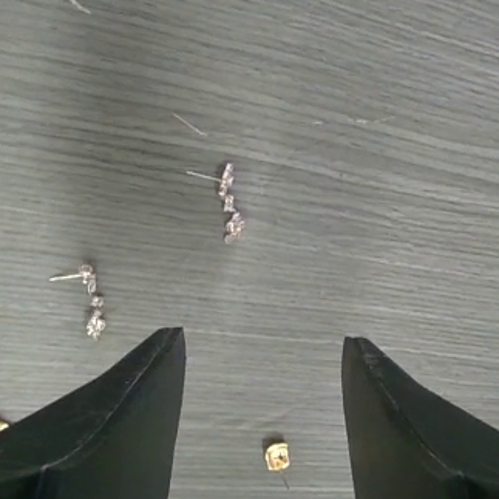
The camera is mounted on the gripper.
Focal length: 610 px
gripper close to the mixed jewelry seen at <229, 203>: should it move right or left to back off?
right
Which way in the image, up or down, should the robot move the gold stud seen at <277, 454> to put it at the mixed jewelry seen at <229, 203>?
up
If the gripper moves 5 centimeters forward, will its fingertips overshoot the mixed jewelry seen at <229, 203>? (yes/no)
no
